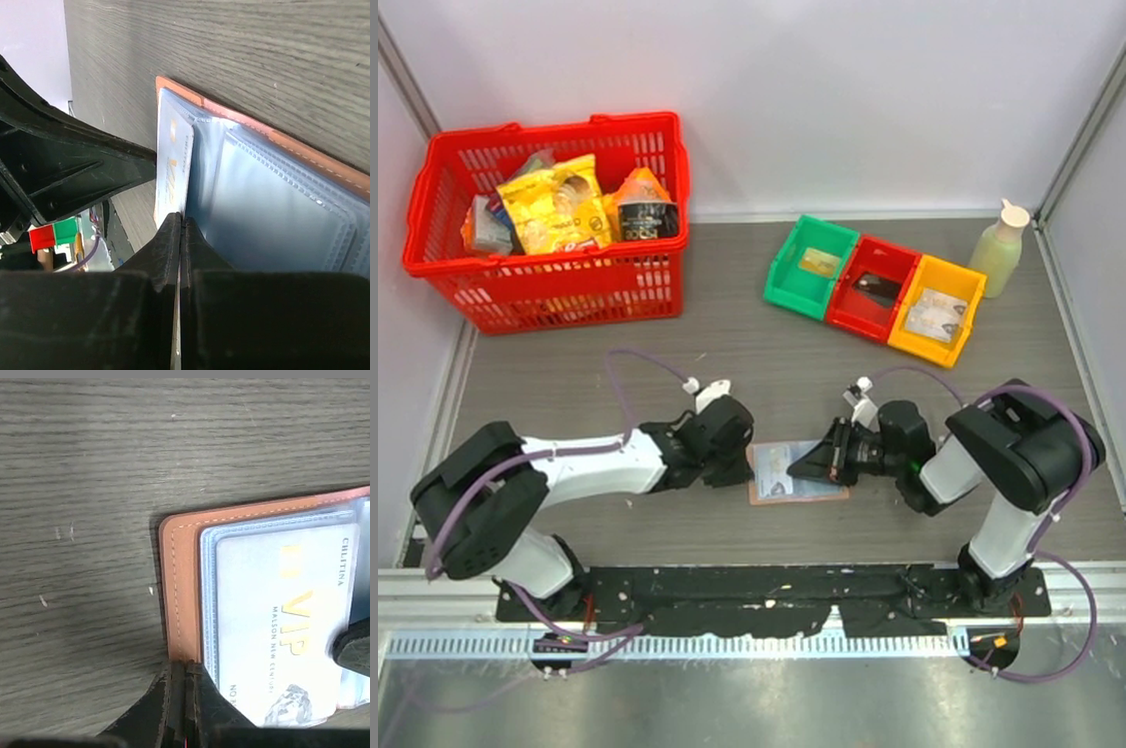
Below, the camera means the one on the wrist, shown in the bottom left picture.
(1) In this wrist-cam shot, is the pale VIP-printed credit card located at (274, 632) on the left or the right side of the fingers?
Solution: Right.
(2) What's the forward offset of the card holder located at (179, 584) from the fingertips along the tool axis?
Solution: 16 mm.
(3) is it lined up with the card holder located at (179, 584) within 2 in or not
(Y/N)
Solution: Y.
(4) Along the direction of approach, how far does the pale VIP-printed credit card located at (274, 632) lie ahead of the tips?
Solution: 15 mm.
